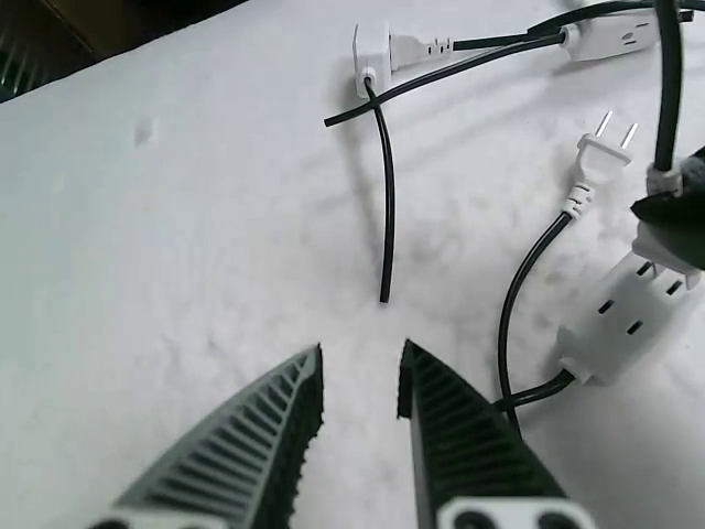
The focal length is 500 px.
Input: Answer this for the image: the white socket at (611,321) closer to the camera than the bench at (164,276)? Format: JSON
Output: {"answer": true}
Input: I need to know: is point (317,464) nearer the camera than point (614,129) is? Format: JSON
Output: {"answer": true}
Input: the depth at point (142,277), in mm? Format: JSON
Output: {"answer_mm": 250}
Input: I'm trying to tell which is farther from the camera, point (61,162) or point (639,510). Format: JSON
Output: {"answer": "point (61,162)"}
Input: Depth reading at point (18,197), in mm? Format: JSON
Output: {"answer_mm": 300}
Input: Can you measure the bench at (164,276) to the white socket at (611,321), in mm? Format: JSON
Output: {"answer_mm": 195}
